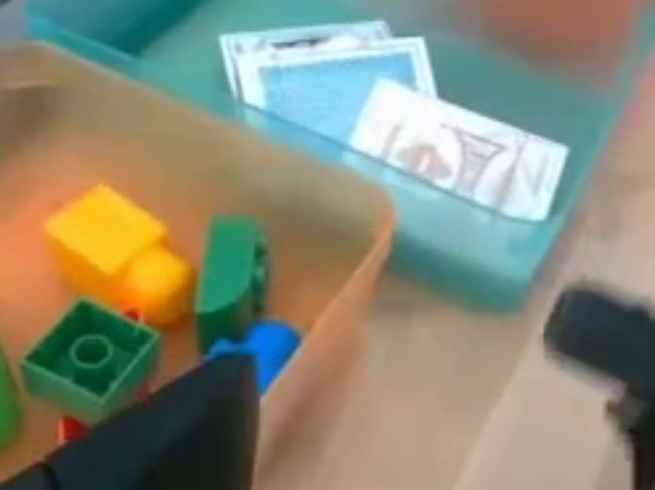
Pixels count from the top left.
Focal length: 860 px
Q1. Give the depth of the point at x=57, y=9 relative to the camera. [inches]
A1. Its depth is about 15.4 in.

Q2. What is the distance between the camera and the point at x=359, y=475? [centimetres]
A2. About 31.2 cm from the camera.

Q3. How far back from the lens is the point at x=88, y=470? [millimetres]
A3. Roughly 75 mm.

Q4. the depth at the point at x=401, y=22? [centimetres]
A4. Its depth is about 48.9 cm.

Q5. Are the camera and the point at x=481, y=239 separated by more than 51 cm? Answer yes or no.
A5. no

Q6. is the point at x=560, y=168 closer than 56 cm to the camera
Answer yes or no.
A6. yes

